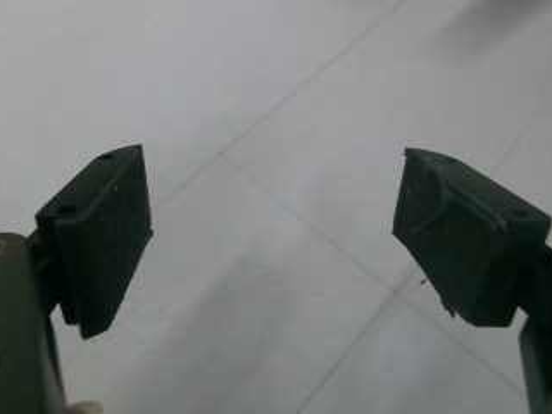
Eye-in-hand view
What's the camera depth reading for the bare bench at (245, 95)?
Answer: 18.5 cm
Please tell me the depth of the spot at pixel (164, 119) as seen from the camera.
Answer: 17.9 cm
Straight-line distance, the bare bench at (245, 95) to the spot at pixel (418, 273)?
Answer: 11.3 cm
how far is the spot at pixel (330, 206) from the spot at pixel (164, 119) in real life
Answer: 9.0 cm
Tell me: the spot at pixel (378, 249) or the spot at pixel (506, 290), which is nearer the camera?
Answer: the spot at pixel (506, 290)
